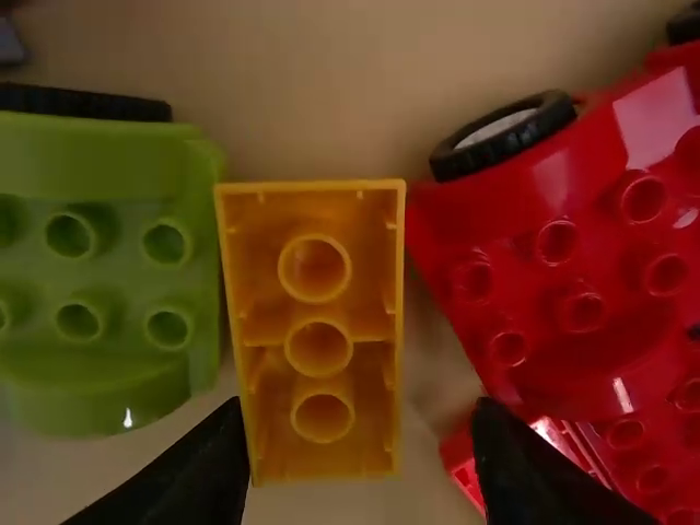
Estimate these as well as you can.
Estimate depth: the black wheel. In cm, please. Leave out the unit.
7.3
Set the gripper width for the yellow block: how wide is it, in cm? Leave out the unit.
3.3
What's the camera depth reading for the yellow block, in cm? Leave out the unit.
8.9
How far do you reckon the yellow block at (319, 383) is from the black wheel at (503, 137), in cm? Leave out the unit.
5.9
